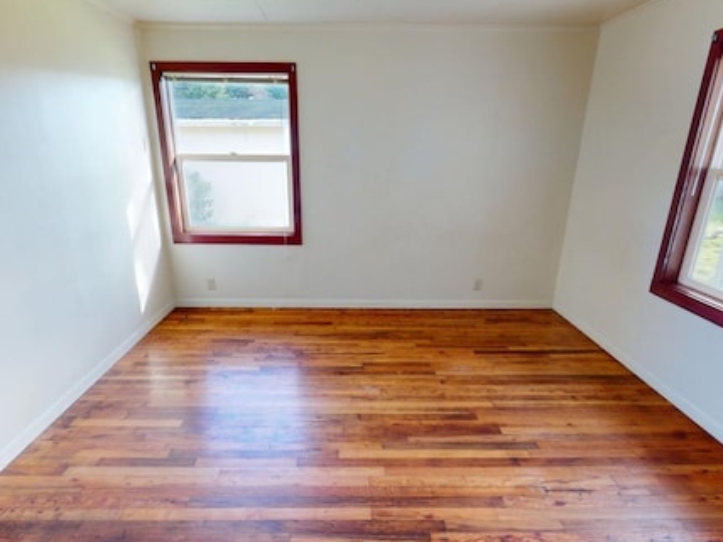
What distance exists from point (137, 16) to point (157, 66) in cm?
35

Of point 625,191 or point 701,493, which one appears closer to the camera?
point 701,493

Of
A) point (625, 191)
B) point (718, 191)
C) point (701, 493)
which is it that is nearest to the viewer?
point (701, 493)

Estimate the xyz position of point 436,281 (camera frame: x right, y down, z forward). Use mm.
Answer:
(683, 92, 3753)

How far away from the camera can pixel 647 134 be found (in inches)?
104

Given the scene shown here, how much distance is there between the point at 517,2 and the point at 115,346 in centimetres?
351

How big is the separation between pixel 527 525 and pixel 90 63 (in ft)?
11.1

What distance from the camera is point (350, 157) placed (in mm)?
3381

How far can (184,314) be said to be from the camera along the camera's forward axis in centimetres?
357

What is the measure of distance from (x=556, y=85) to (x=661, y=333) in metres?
1.99

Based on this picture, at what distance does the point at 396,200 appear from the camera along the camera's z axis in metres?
3.51

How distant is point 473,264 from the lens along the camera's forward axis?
3.70 meters

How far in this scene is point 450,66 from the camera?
126 inches

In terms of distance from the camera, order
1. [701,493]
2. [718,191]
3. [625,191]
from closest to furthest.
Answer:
[701,493], [718,191], [625,191]

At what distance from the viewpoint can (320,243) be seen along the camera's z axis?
3.61m

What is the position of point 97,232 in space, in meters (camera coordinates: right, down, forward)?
(-1.69, -0.25, 2.55)

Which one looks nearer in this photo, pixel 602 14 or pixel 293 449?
pixel 293 449

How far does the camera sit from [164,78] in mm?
3163

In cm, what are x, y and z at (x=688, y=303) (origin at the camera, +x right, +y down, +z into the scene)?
(182, 18, 233)

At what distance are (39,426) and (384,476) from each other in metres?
1.80

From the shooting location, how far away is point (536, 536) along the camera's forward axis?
1608 mm

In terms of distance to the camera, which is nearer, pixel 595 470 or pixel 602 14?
pixel 595 470

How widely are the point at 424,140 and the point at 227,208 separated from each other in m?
1.80
